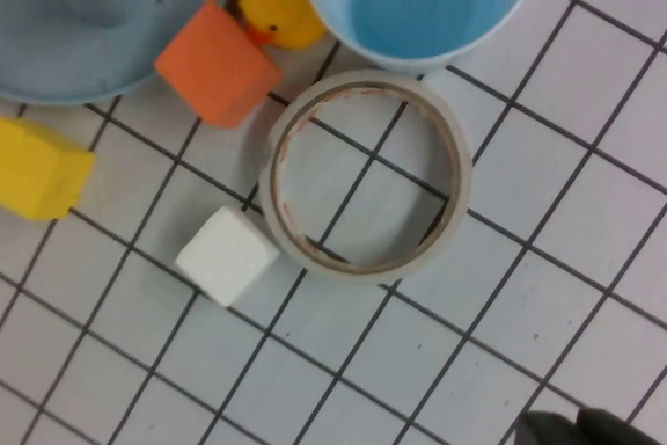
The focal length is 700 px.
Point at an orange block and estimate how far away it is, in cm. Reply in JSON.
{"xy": [218, 64], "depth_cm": 30.2}
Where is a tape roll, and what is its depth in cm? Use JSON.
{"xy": [366, 174], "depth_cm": 32.7}
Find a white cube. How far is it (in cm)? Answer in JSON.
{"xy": [228, 256], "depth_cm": 31.6}
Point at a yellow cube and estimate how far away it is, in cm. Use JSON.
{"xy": [31, 168], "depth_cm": 32.0}
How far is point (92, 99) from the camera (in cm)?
33.8
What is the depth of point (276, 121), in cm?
33.3
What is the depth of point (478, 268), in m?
0.322
